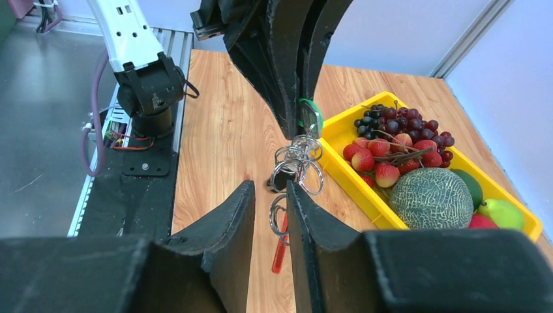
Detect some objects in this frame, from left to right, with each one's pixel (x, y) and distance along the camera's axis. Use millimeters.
- yellow plastic tray: [338, 132], 573 mm
- red strawberry: [350, 150], 510 mm
- red strawberry: [362, 160], 477 mm
- red strawberry: [362, 142], 539 mm
- red strawberry: [379, 147], 488 mm
- red strawberry: [387, 175], 458 mm
- dark grape bunch: [393, 121], 520 mm
- red strawberry: [405, 139], 490 mm
- red strawberry: [411, 165], 475 mm
- red strawberry: [421, 145], 465 mm
- green netted melon: [427, 197], 406 mm
- red strawberry: [432, 159], 471 mm
- green avocado: [475, 188], 495 mm
- green pear: [505, 214], 462 mm

